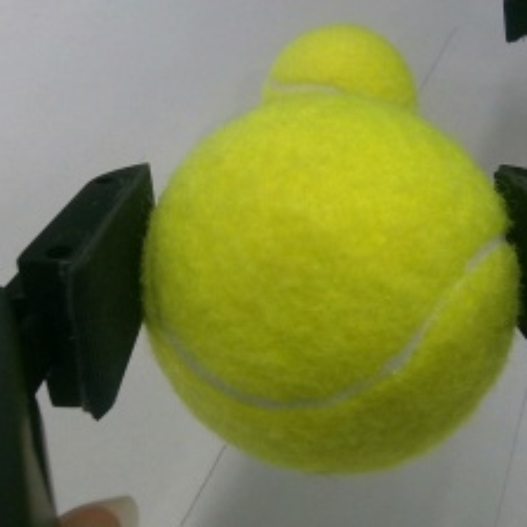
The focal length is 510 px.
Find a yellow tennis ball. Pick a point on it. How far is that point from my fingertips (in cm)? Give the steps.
Where the fingertips would meet: at (311, 222), depth ≈ 10.8 cm
Yellow tennis ball: at (339, 59), depth ≈ 19.4 cm
Forward = object depth - fingertip depth = 19.4 - 10.8 = 8.6 cm
Right of the fingertips ≈ 1.5 cm
Down from the fingertips ≈ -6.6 cm
Total distance = √(forward² + right² + down²) = √(8.6² + 1.5² + (-6.6)²) = 10.9 cm
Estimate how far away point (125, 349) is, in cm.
9.3
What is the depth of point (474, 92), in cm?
29.5
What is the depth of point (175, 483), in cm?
16.6
